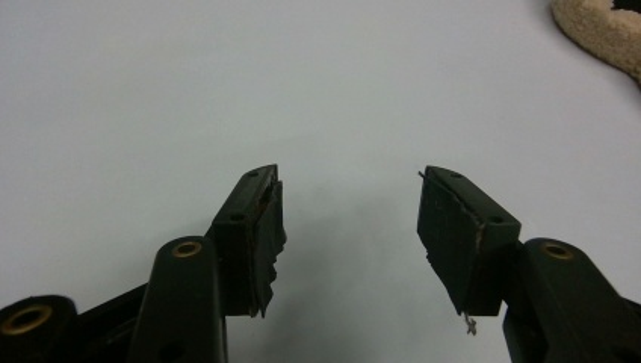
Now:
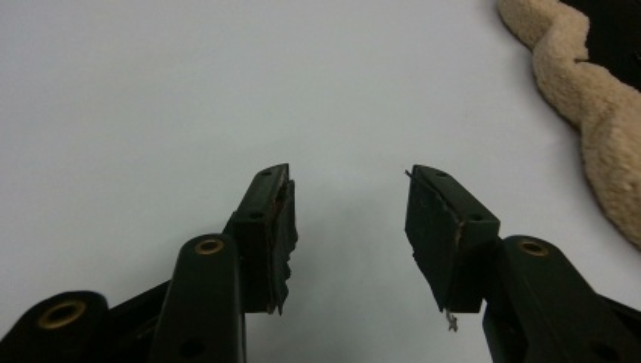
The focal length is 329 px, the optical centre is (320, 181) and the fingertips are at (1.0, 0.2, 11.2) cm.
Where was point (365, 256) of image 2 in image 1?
[378, 254]
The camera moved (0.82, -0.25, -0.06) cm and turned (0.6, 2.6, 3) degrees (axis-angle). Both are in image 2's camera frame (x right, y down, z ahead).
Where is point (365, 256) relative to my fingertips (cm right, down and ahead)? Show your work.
In image 1: (378, 254)
Lens distortion: small
With the camera's turn undone = (378, 254) rotated by (-0.6, -2.6, -3) degrees = (367, 254)
Parallax in x = 367 − 365 = 2 px, too small to triangulate
Depth ≈ 15.1 cm
Right of the camera = (x − centre x) × depth / focal length = (365 − 320) × 15.1 / 329 = 2.1 cm
Down from the camera = (y − centre y) × depth / focal length = (256 − 181) × 15.1 / 329 = 3.4 cm
Offset = (right, down, depth) − fingertips = (2.1, 3.4, 15.1) − (1.0, 0.2, 11.2) = (1.1, 3.2, 3.9) cm
Between the fingers? no
